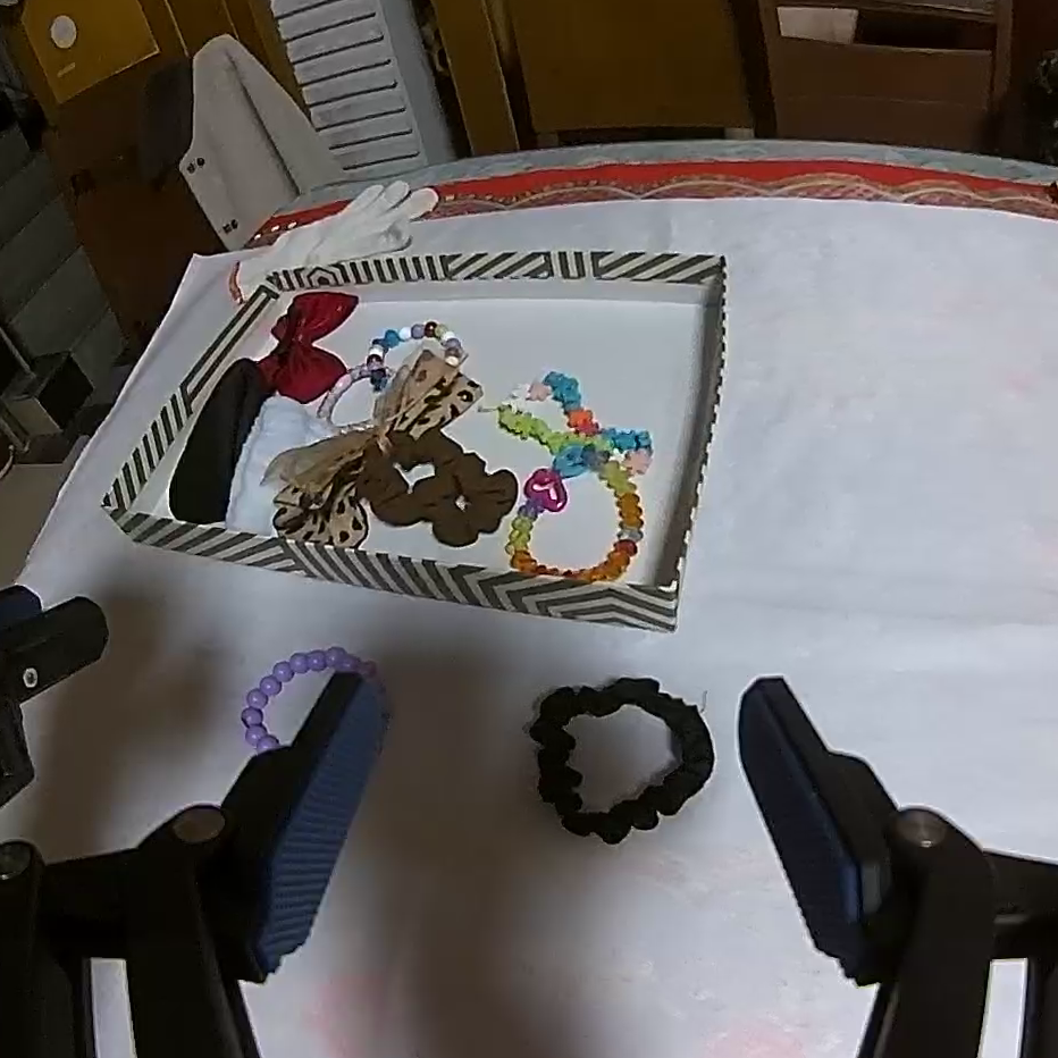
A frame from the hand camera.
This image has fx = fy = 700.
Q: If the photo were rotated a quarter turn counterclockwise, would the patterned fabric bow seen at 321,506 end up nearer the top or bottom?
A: bottom
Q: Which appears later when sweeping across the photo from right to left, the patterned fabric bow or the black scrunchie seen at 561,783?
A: the patterned fabric bow
